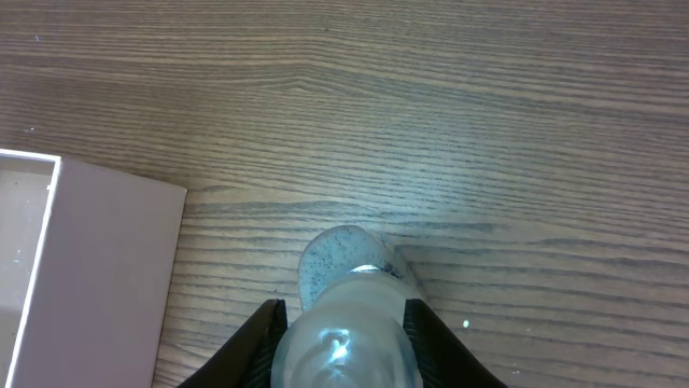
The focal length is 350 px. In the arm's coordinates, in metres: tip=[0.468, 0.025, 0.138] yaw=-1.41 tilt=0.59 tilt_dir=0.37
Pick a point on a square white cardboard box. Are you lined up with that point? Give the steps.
Square white cardboard box: pixel (92, 217)
Going straight down, the gripper lands at: (340, 320)
Offset right in the picture: about -0.148 m
Offset up in the picture: about 0.034 m
Picture right, in the arm's axes = (cos(yaw), sin(yaw)) = (cos(-1.41), sin(-1.41)) = (0.160, -0.987)
Picture up, in the arm's axes = (-sin(yaw), cos(yaw)) = (0.987, 0.160)
Move = offset right * picture right + offset up * picture up = -0.148 * (0.160, -0.987) + 0.034 * (0.987, 0.160) = (0.010, 0.152) m
New position = tip + move = (0.468, 0.025) + (0.010, 0.152) = (0.478, 0.177) m
Length of the move = sqrt(0.010^2 + 0.152^2) = 0.152 m
Lined up (within 0.02 m)? 0.152 >= 0.02, so no
